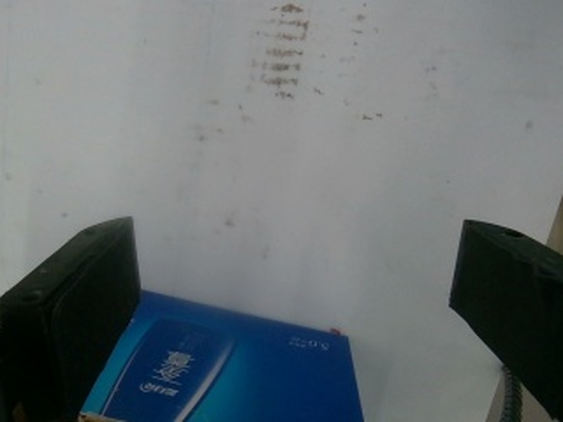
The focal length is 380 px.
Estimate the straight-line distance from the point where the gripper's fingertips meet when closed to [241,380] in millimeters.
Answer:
173

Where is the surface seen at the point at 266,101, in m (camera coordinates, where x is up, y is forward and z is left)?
(0.088, 0.305, 0.013)

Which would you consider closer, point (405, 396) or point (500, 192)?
point (500, 192)

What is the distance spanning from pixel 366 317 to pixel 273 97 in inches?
7.87

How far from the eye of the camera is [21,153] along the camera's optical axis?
32.4cm

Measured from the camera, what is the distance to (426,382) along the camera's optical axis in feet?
1.118

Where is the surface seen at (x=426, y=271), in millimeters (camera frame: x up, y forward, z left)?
(-50, 323, -119)

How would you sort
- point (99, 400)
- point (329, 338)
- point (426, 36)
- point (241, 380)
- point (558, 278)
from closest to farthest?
point (558, 278) → point (99, 400) → point (241, 380) → point (426, 36) → point (329, 338)

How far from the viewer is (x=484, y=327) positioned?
8.6cm

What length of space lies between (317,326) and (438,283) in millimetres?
107

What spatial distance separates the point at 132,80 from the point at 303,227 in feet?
0.614

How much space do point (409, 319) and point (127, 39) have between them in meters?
0.330

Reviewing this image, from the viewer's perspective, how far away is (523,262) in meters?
0.074

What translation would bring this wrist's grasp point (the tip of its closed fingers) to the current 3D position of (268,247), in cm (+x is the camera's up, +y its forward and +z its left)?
(-2.3, 21.1, 1.4)

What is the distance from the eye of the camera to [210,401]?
0.739 feet

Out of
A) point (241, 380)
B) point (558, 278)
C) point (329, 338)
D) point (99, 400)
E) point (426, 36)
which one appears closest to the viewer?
point (558, 278)

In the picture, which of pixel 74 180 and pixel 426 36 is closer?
pixel 426 36

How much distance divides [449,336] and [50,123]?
389 mm

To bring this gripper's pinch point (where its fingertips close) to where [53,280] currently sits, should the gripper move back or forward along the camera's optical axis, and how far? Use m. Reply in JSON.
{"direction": "back", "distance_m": 0.050}

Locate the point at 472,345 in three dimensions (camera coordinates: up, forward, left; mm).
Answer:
(-114, 333, -161)

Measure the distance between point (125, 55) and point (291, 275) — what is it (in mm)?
229

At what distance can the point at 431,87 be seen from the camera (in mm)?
299

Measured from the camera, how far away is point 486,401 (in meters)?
0.341

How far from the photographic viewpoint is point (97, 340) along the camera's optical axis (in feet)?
0.240

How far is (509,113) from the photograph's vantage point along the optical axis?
0.302m

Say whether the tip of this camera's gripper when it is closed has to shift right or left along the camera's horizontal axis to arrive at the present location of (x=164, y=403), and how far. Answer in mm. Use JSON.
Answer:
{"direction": "left", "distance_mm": 70}

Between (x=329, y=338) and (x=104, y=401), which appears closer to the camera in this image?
(x=104, y=401)
